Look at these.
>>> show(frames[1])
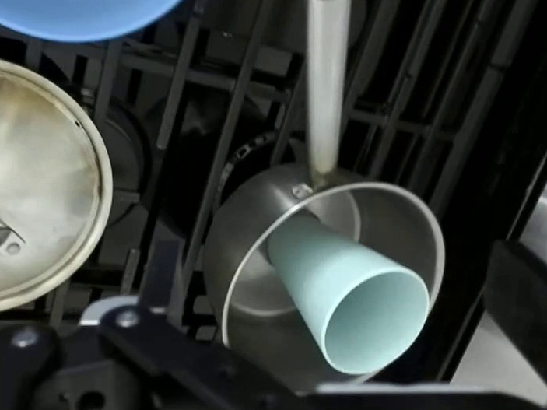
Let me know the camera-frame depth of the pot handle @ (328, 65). 34.6cm
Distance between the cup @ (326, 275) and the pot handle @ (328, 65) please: 15.0cm
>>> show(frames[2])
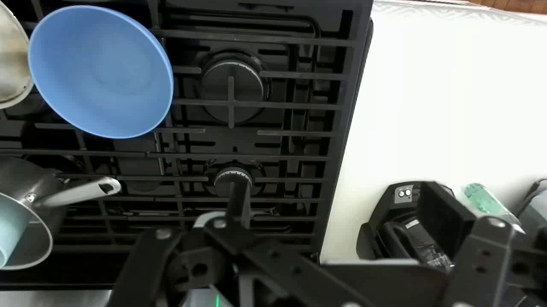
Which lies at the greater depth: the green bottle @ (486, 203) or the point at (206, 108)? the green bottle @ (486, 203)
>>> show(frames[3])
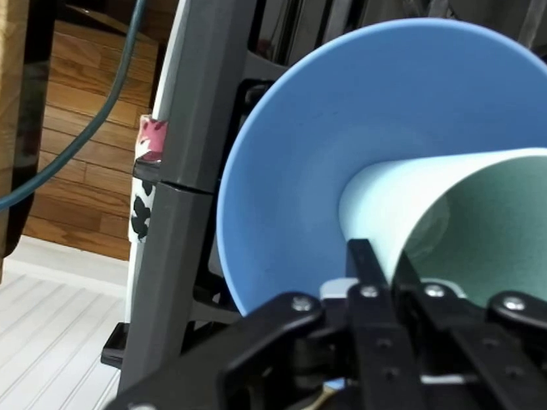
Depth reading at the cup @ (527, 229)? 18.9cm
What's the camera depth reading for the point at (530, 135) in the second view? 59.3cm
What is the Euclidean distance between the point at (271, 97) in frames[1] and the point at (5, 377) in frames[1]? 38.9cm
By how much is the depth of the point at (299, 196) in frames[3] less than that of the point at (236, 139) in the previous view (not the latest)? 31.0cm
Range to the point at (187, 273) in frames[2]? 11.3cm
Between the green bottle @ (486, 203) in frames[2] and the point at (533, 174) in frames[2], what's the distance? 12.4cm
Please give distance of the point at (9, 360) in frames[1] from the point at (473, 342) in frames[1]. 58.7cm
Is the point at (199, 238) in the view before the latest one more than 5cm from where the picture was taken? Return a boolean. true
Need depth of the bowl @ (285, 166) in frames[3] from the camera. 24.8cm
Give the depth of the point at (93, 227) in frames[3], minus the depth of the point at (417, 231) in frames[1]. 77.2cm
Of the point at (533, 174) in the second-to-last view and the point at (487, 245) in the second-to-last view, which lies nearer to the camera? the point at (487, 245) in the second-to-last view
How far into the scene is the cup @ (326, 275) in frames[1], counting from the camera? 41.2cm
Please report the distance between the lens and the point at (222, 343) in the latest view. 10.5cm
